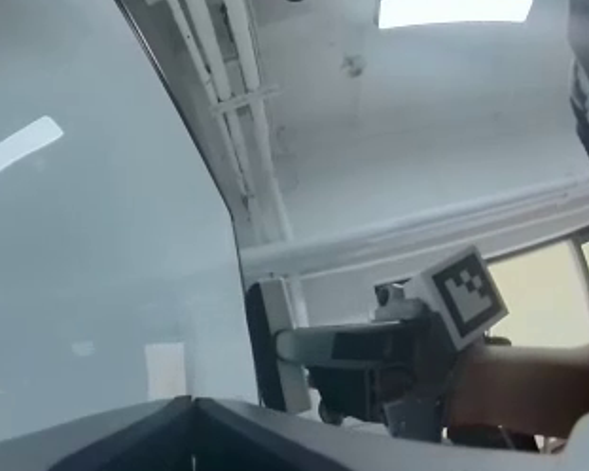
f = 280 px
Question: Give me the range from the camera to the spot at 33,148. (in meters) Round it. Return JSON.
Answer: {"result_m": 0.1}

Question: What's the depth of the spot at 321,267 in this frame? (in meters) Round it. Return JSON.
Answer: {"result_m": 2.5}

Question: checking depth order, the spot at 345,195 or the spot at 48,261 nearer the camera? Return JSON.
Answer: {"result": "spot at 48,261"}

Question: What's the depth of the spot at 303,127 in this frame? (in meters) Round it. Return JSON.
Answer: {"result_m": 3.0}

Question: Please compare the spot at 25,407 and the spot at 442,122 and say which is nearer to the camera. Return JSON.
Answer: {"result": "spot at 25,407"}

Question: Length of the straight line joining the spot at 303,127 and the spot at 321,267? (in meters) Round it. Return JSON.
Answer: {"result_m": 1.5}

